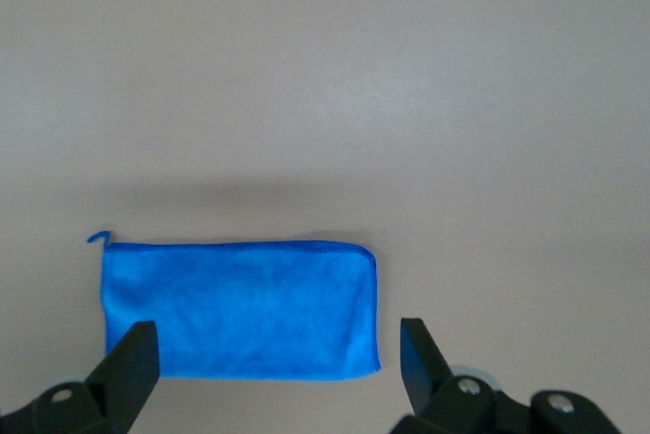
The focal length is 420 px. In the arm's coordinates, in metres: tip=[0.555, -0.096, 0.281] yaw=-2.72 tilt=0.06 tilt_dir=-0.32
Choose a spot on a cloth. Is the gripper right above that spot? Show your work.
Cloth: pixel (250, 309)
Spot straight below the gripper: (306, 212)
Error right in the picture ~ -0.061 m
Error up in the picture ~ -0.104 m
Picture right, in the arm's axes = (cos(yaw), sin(yaw)) = (cos(-2.72), sin(-2.72)) = (-0.912, -0.409)
Picture up, in the arm's axes = (-sin(yaw), cos(yaw)) = (0.409, -0.912)
Move = error right * picture right + error up * picture up = -0.061 * (-0.912, -0.409) + (-0.104) * (0.409, -0.912) = (0.013, 0.120) m
Target = tip + move = (0.555, -0.096) + (0.013, 0.120) = (0.568, 0.024) m
Length of the move = sqrt(0.013**2 + 0.120**2) = 0.121 m
Lined up (within 0.02 m)? 0.121 >= 0.02, so no
